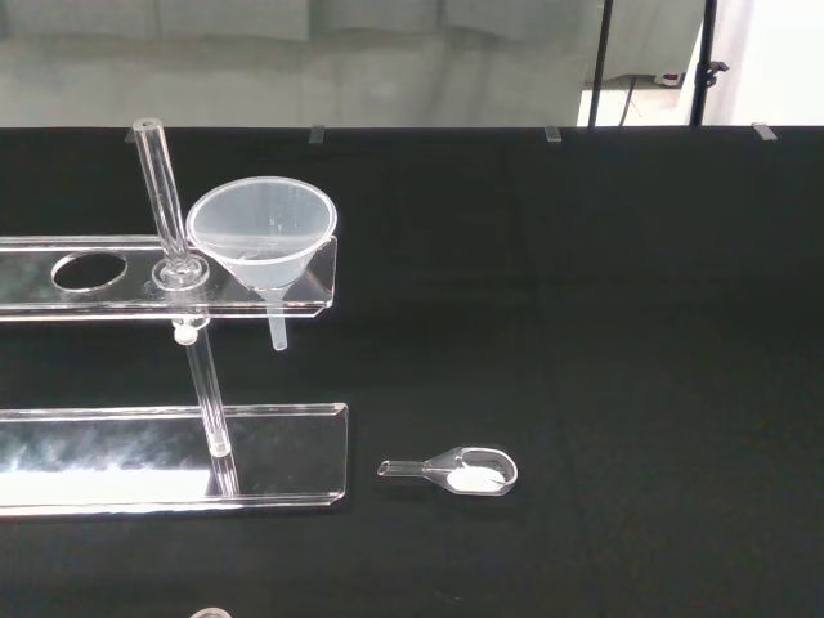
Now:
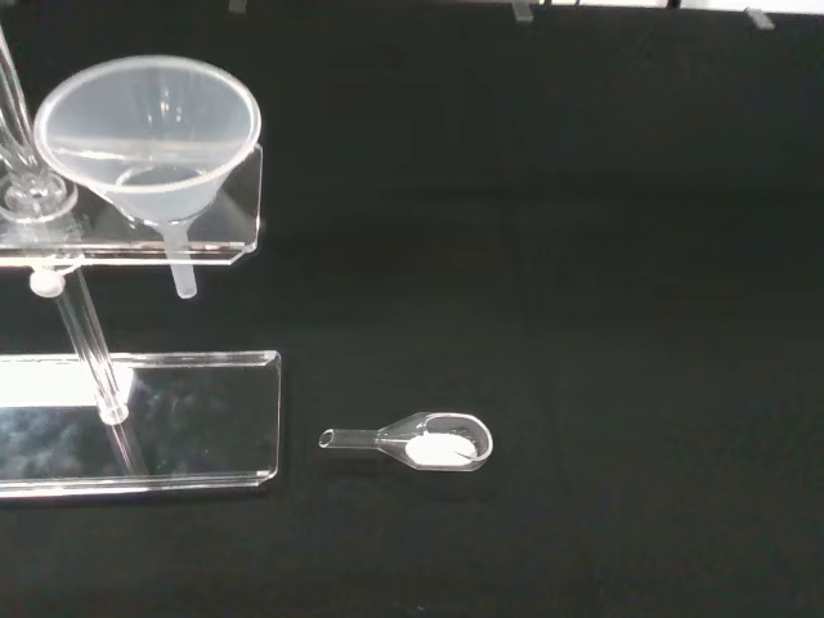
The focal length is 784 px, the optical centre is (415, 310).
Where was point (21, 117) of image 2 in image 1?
[176, 219]
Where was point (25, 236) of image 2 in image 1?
[170, 299]
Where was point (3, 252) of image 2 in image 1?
[154, 310]
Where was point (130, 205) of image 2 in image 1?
[245, 275]
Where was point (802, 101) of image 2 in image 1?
[800, 200]
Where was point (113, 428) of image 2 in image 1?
[218, 459]
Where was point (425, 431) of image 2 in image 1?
[464, 464]
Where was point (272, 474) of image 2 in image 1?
[340, 495]
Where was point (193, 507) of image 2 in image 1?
[279, 519]
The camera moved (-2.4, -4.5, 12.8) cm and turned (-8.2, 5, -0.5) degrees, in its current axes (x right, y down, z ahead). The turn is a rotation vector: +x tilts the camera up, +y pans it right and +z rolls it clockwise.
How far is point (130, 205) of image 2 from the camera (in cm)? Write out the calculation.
Same point in image 1: (245, 275)
Lens distortion: small
With the camera's turn undone = (245, 275) rotated by (8.2, -5, 0.5) degrees = (169, 157)
Shift in y = 157 − 205 = -48 px
Pixels from centre = 157 − 310 = -153 px
Depth = (focal length × move down − pixels from centre × move ahead) ÷ shift = (784 × (-4.5) − (-153) × 12.8) ÷ (-48) = (-3528 − (-1958.4)) ÷ (-48) = -1569.6 ÷ (-48) = 32.7 cm
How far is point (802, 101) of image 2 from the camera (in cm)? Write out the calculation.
Same point in image 1: (800, 200)
Lens distortion: small
With the camera's turn undone = (800, 200) rotated by (8.2, -5, 0.5) degrees = (730, 92)
Shift in x = 730 − 802 = -72 px
Pixels from centre = 730 − 415 = 315 px
Depth = (focal length × move right − pixels from centre × move ahead) ÷ shift = (784 × (-2.4) − 315 × 12.8) ÷ (-72) = (-1881.6 − 4032) ÷ (-72) = -5913.6 ÷ (-72) = 82.1 cm
